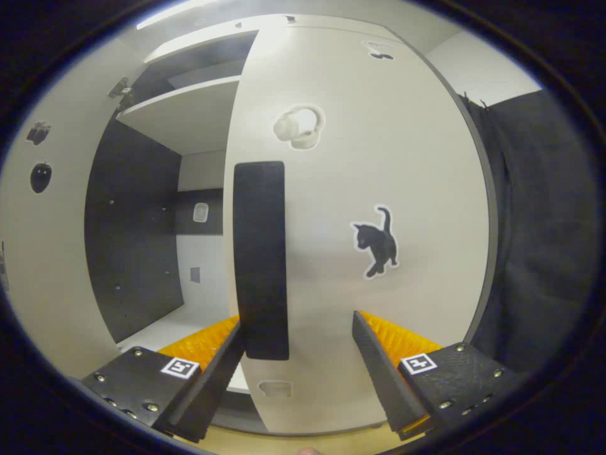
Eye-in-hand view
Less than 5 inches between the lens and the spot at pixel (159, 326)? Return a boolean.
False
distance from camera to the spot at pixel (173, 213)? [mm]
428 millimetres.
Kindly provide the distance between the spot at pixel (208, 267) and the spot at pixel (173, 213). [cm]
18.6 centimetres.
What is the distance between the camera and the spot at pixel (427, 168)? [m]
0.138 metres.
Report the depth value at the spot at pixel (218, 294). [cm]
48.9 centimetres.
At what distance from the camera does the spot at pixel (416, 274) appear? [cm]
13.5 centimetres.
